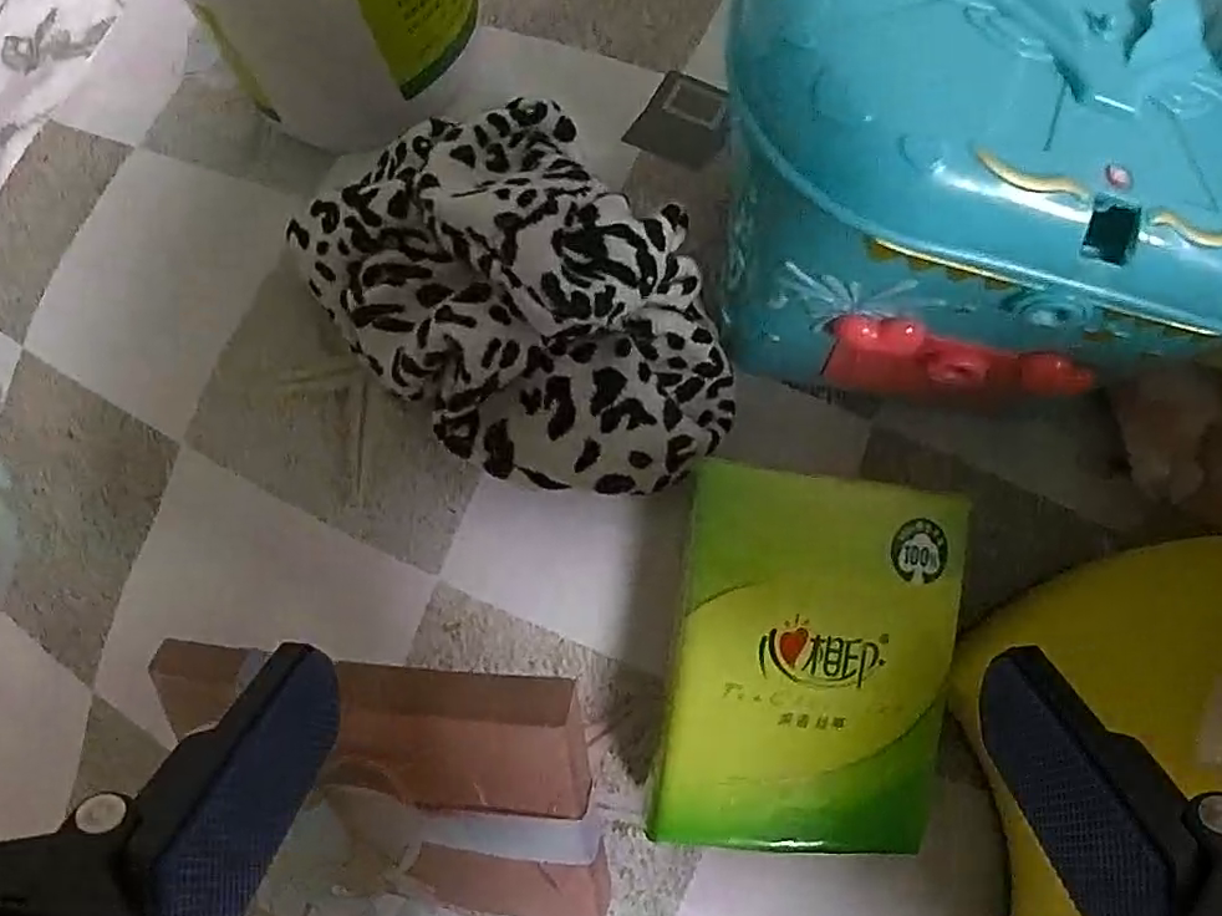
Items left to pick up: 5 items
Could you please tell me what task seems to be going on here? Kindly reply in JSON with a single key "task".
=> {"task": "positioning the gripper to pick up an item from a cluttered surface"}
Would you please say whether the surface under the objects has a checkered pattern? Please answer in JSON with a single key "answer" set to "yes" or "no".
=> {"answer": "yes"}
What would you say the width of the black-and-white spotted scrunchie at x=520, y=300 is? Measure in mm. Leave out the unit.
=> 49
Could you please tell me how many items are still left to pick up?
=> 5 items left
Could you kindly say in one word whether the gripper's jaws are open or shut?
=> Open
